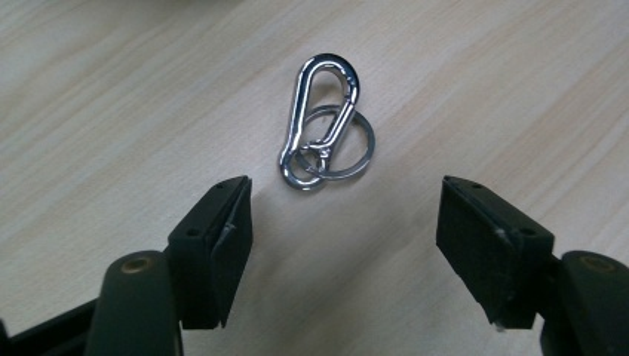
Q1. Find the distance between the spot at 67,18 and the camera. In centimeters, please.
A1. ~12 cm

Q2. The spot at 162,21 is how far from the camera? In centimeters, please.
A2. ~13 cm

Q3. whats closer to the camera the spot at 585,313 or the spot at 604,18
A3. the spot at 585,313

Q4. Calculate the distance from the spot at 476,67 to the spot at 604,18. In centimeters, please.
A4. ~6 cm

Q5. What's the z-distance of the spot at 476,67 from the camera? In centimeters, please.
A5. ~13 cm

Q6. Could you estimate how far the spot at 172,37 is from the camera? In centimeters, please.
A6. ~12 cm

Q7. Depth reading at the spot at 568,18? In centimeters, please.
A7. ~14 cm

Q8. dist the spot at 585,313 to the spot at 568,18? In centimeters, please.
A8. ~14 cm

